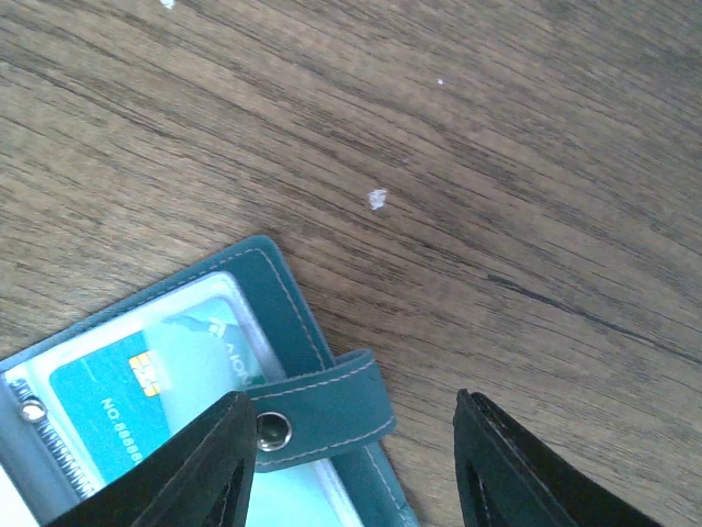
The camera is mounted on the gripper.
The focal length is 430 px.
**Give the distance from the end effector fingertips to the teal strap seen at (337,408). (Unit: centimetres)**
0.8 centimetres.

